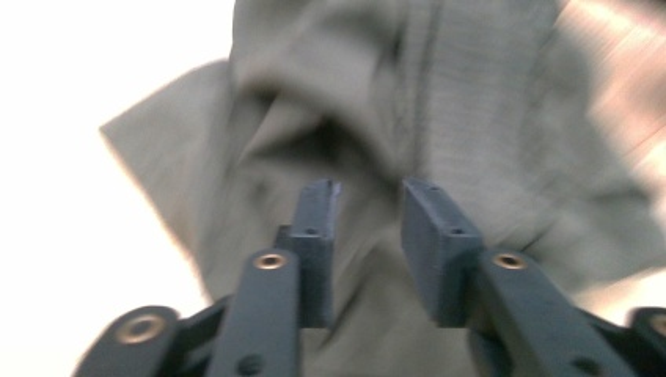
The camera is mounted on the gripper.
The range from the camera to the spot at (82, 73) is 24.0 centimeters.
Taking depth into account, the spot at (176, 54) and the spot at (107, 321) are 20.0 centimeters apart.
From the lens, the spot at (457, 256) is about 7.4 centimeters away.
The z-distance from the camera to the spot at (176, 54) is 26.3 centimeters.
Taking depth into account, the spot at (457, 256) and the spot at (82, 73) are 28.1 centimeters apart.
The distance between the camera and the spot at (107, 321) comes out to 14.9 centimeters.
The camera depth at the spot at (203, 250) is 16.2 centimeters.
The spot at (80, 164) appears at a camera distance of 19.5 centimeters.
